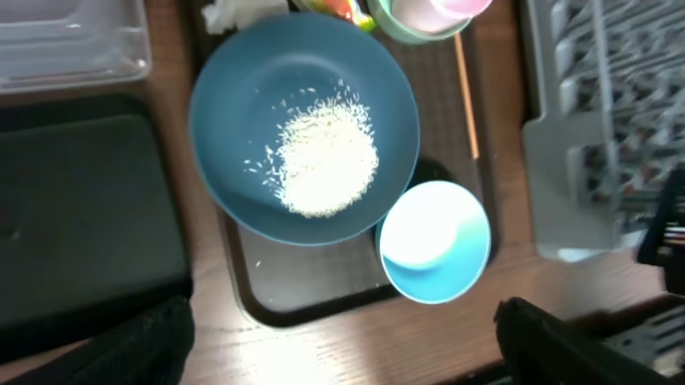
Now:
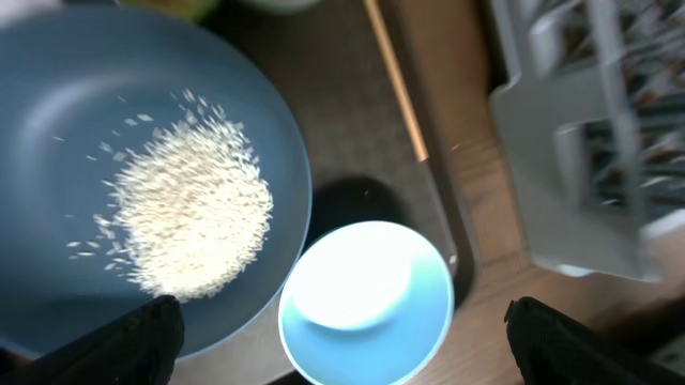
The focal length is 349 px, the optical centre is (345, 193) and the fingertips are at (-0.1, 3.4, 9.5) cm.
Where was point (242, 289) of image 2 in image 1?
[349, 217]
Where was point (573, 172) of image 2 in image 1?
[575, 179]
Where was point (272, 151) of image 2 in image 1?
[386, 128]
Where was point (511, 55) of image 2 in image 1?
[542, 99]
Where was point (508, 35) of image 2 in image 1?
[542, 86]
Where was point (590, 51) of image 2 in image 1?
[594, 103]
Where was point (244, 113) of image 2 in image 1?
[372, 100]
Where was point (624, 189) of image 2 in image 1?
[608, 191]
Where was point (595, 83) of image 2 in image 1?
[598, 121]
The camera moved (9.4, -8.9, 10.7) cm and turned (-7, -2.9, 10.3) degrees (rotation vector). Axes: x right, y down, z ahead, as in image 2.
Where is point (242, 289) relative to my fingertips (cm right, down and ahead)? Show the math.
Same point in image 1: (349, 217)
Lens distortion: small
Without the rotation = (349, 217) rotated by (7, 2.9, -10.3) degrees = (367, 172)
Disparity in x = 367 − 242 = 125 px
Pixels from centre = 367 − 345 = 22 px
Depth = (focal length × move right − pixels from centre × move ahead) ÷ disparity = (349 × 9.4 − 22 × 10.7) ÷ 125 = (3280.6 − 235.4) ÷ 125 = 3045.2 ÷ 125 = 24.4 cm
Right of the camera = (x − centre x) × depth ÷ focal length = (242 − 345) × 24.4 ÷ 349 = -7.2 cm
Down from the camera = (y − centre y) × depth ÷ focal length = (289 − 193) × 24.4 ÷ 349 = 6.7 cm
Offset = (right, down, depth) − fingertips = (-7.2, 6.7, 24.4) − (-0.1, 3.4, 9.5) = (-7.1, 3.3, 14.9) cm
Between the fingers? no
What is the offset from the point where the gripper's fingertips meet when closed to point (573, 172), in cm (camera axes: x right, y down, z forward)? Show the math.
Same point in image 1: (575, 179)
Lens distortion: small
Without the rotation = (575, 179) rotated by (7, 2.9, -10.3) degrees = (596, 90)
Disparity in y = 90 − 172 = -82 px
Pixels from centre = 90 − 193 = -103 px
Depth = (focal length × move down − pixels from centre × move ahead) ÷ disparity = (349 × (-8.9) − (-103) × 10.7) ÷ (-82) = (-3106.1 − (-1102.1)) ÷ (-82) = -2004 ÷ (-82) = 24.4 cm
Right of the camera ≈ 16.1 cm
Down from the camera ≈ -1.5 cm
Offset = (right, down, depth) − fingertips = (16.1, -1.5, 24.4) − (-0.1, 3.4, 9.5) = (16.2, -4.9, 14.9) cm
Between the fingers? no
